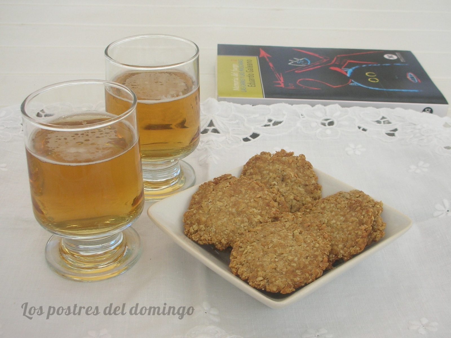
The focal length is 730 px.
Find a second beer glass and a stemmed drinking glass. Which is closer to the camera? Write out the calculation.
Second beer glass: at (160, 105), depth ≈ 47.4 cm
Stemmed drinking glass: at (84, 176), depth ≈ 39.5 cm
Compare the depths: 39.5 < 47.4
Closer to the camera: stemmed drinking glass
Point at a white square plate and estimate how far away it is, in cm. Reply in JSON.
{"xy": [221, 260], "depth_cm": 43.3}
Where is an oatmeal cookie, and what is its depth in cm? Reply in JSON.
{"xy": [230, 210], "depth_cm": 44.3}
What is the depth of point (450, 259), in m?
0.454
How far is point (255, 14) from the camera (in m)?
0.877
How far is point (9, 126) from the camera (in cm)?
56.2
